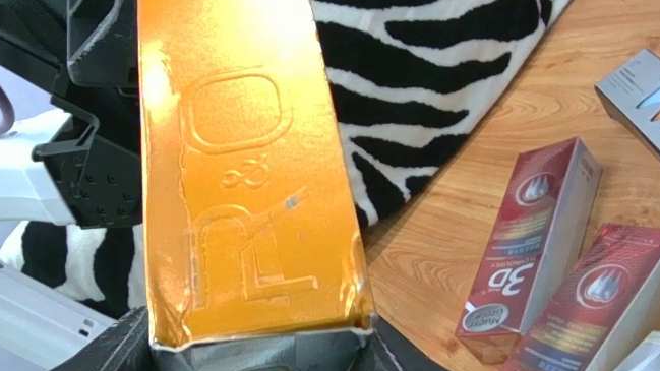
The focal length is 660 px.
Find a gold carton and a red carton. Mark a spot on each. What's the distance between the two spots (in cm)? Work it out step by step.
Gold carton: pixel (253, 250), depth ≈ 11.7 cm
Red carton: pixel (542, 218), depth ≈ 50.7 cm
Gap in the image plane ≈ 22.6 cm
Depth gap = 50.7 - 11.7 = 39.0 cm
Total distance = √(gap in the image plane² + depth gap²) = √(22.6² + 39.0²) = 45.1 cm
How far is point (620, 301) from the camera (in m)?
0.41
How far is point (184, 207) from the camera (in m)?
0.12
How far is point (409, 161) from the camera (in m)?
0.72
